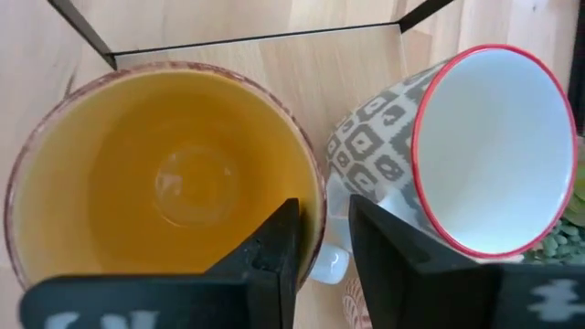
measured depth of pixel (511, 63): 5.2 inches
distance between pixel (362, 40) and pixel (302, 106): 2.8 inches
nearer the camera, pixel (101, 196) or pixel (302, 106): pixel (101, 196)
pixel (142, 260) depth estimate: 4.8 inches
